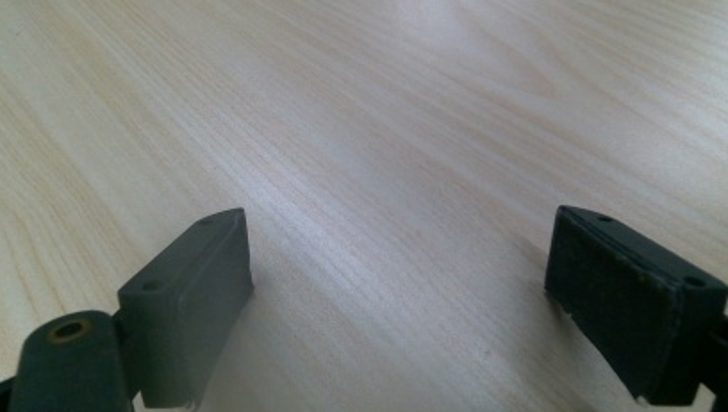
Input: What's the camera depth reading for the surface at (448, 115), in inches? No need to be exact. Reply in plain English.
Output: The surface at (448, 115) sits about 7 inches away.
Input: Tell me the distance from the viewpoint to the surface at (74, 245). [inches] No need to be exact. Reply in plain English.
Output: Somewhere near 6 inches.
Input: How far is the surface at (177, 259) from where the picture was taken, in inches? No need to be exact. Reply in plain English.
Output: I'd estimate 3 inches.
